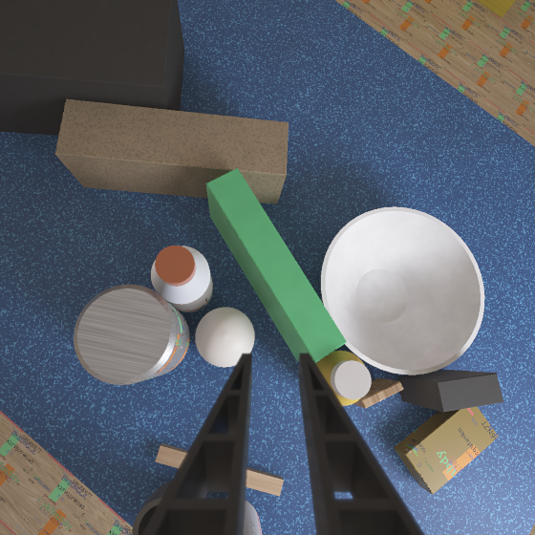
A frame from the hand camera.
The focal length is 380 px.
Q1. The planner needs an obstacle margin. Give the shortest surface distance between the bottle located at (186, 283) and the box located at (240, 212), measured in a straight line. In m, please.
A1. 0.034

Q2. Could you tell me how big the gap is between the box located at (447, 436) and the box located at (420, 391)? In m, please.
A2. 0.005

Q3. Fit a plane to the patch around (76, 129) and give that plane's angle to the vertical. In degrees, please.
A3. 90

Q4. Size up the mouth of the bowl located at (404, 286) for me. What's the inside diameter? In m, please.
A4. 0.155

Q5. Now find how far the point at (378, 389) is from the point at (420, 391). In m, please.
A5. 0.040

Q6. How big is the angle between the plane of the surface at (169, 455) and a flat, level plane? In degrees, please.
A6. 0

